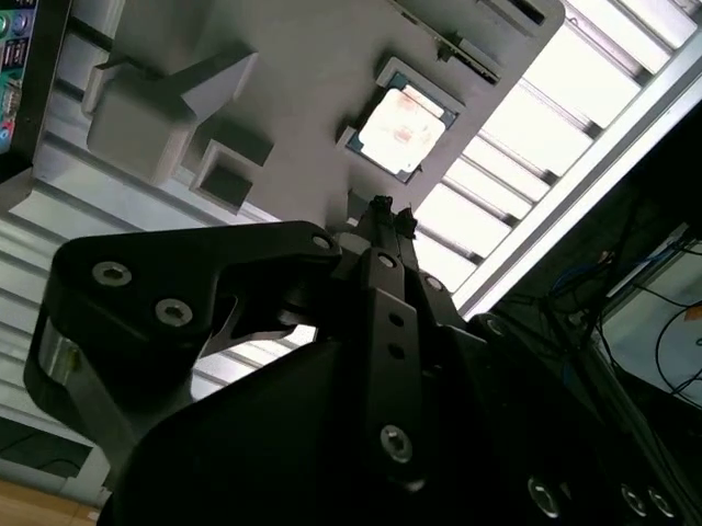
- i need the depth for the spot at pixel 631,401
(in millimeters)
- 1071 millimeters
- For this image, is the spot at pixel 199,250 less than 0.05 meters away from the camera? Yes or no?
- no
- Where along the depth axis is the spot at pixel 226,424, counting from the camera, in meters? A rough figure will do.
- 0.06 meters
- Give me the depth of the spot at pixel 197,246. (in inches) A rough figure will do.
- 4 inches
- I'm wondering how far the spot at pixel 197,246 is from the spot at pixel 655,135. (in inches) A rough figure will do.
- 12 inches
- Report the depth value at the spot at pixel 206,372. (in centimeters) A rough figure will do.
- 42 centimeters
